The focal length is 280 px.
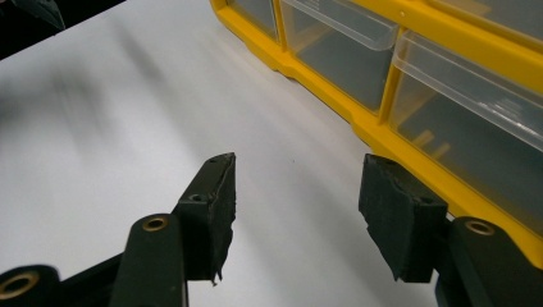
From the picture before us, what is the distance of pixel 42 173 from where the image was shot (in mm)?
280

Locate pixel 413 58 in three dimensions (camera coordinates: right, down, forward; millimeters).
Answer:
(71, -48, 137)

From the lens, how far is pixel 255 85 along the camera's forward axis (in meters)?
0.287

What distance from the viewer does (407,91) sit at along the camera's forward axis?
16.8cm

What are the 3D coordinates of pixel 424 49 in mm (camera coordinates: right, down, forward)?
(73, -50, 131)

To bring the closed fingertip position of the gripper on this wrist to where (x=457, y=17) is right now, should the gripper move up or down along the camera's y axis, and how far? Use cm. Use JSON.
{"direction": "up", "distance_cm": 6.6}

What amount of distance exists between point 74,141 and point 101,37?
0.601 ft

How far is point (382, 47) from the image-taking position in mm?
150

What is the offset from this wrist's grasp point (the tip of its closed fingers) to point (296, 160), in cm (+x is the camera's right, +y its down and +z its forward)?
(1.3, -0.3, 12.0)

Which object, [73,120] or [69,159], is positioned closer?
[69,159]

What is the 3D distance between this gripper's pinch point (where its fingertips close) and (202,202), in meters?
0.049

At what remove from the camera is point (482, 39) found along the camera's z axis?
0.358 ft

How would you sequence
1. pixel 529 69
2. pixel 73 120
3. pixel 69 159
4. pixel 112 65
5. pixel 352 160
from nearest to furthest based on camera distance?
1. pixel 529 69
2. pixel 352 160
3. pixel 69 159
4. pixel 73 120
5. pixel 112 65

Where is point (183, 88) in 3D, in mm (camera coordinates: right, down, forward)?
(-95, -72, 305)

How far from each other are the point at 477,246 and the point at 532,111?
8.4 cm

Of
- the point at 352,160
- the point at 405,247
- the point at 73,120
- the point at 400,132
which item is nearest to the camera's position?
the point at 405,247

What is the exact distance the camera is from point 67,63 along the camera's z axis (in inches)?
14.76

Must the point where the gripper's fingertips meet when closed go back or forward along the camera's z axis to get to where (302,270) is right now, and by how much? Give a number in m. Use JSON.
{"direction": "forward", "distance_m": 0.076}

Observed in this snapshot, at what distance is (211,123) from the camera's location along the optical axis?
271 mm

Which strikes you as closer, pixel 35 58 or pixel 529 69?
pixel 529 69

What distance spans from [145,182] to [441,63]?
238 millimetres

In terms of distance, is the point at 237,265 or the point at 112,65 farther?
the point at 112,65

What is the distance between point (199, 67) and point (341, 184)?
21.2cm

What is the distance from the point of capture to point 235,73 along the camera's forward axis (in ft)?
0.989

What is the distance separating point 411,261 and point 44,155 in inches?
13.95

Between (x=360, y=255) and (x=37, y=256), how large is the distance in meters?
0.261

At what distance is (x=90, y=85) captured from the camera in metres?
0.340
